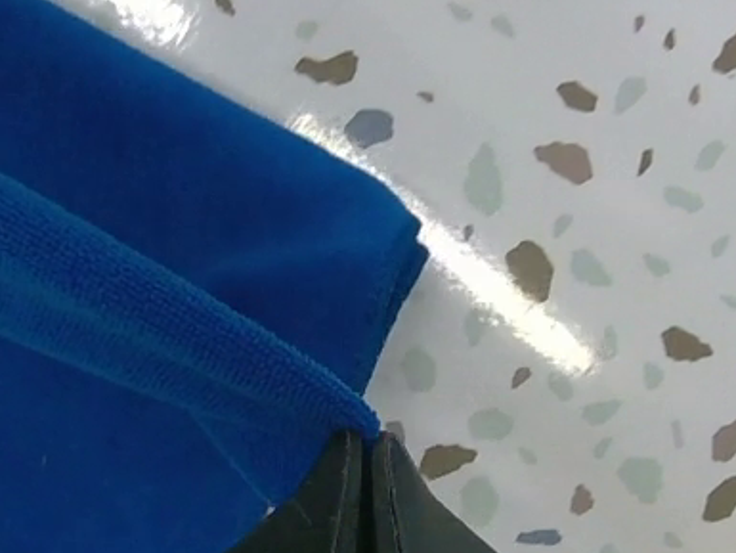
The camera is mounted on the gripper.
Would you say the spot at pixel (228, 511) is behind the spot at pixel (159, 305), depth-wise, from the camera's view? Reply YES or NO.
YES.
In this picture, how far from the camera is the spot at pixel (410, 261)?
24.7 cm.
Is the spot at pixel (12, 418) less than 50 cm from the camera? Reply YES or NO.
YES.
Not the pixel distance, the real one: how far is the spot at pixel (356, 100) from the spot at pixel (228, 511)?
14.2 cm.
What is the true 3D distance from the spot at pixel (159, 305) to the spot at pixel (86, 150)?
11.2 cm.
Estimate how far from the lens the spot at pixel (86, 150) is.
23.5 cm.
